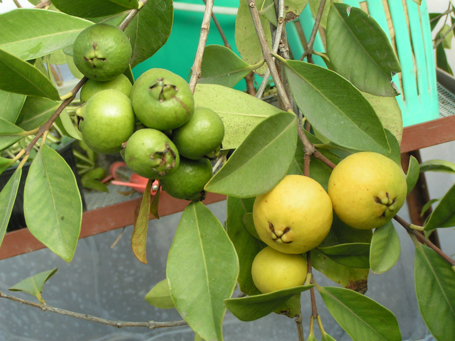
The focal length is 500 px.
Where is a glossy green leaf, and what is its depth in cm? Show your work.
Position in the image: (53, 203)
Edge pixels: (43, 144), (64, 260)
Size in the image = √((64 - 43)² + (260 - 144)²) = 118 px
Physical size ≈ 5.8 cm
Depth = focal length · physical size / size in the image = 500 · 5.8 / 118 = 24.6 cm
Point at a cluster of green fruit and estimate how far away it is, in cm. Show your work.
Position in the image: (144, 115)
Edge pixels: (75, 39), (206, 181)
Size in the image = √((206 - 75)² + (181 - 39)²) = 193 px
Physical size ≈ 9.2 cm
Depth = focal length · physical size / size in the image = 500 · 9.2 / 193 = 23.8 cm
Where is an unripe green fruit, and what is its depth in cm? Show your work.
Position in the image: (106, 121)
Edge pixels: (99, 152), (114, 90)
Size in the image = √((114 - 99)² + (152 - 90)²) = 64 px
Physical size ≈ 3.0 cm
Depth = focal length · physical size / size in the image = 500 · 3.0 / 64 = 23.4 cm
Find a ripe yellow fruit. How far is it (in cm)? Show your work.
Position in the image: (293, 215)
Edge pixels: (259, 235), (327, 195)
Size in the image = √((327 - 259)² + (235 - 195)²) = 79 px
Physical size ≈ 3.8 cm
Depth = focal length · physical size / size in the image = 500 · 3.8 / 79 = 24.1 cm
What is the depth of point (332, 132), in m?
0.261
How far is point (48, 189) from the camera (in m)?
0.254
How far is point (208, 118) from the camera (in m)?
0.240
